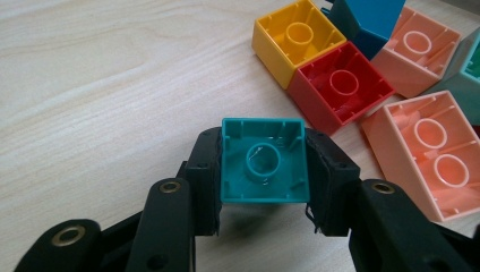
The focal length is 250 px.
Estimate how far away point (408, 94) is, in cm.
12.3
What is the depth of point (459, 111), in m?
0.102
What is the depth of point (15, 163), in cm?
11.3
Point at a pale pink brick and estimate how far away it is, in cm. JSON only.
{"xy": [431, 153], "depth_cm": 10.0}
